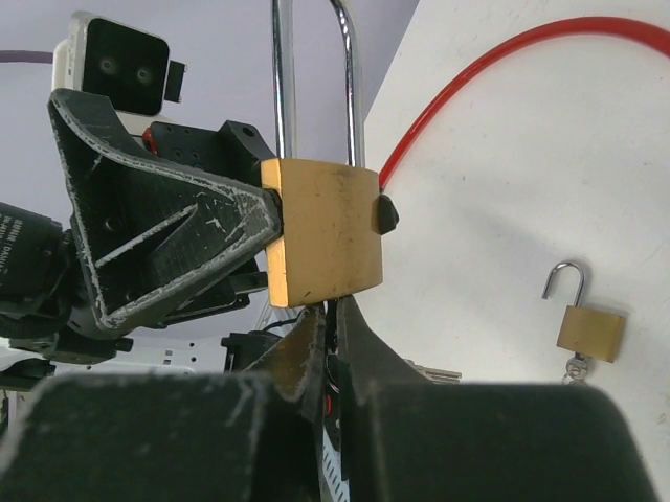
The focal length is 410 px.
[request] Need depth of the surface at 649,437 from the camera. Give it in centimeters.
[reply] 23.9 cm
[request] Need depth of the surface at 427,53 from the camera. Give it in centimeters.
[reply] 56.1 cm
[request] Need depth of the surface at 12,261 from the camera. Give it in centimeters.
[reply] 19.9 cm
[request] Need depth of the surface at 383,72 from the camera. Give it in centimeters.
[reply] 72.3 cm
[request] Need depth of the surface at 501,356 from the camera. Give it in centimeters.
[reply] 33.8 cm
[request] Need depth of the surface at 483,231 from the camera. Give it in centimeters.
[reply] 39.2 cm
